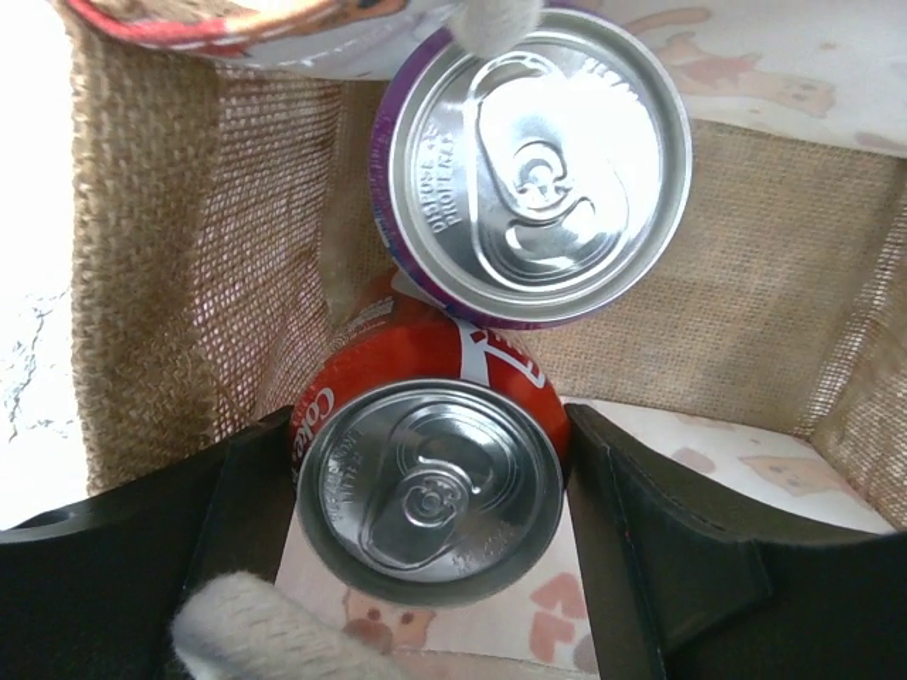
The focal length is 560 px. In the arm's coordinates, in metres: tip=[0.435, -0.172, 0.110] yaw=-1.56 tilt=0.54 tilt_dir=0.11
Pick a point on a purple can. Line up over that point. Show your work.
Purple can: at (530, 169)
Spot straight below the gripper: (431, 416)
Gap right in the picture ≈ 0.022 m
Gap up in the picture ≈ 0.064 m
Picture right, in the arm's axes = (cos(yaw), sin(yaw)) = (cos(-1.56), sin(-1.56)) = (0.011, -1.000)
Picture up, in the arm's axes = (-sin(yaw), cos(yaw)) = (1.000, 0.011)
Move = gap right * picture right + gap up * picture up = 0.022 * (0.011, -1.000) + 0.064 * (1.000, 0.011) = (0.064, -0.021) m
New position = tip + move = (0.435, -0.172) + (0.064, -0.021) = (0.499, -0.193) m
Distance to move = sqrt(0.064^2 + (-0.021)^2) = 0.067 m
Lined up before the move (within 0.02 m)? 0.067 >= 0.02, so no
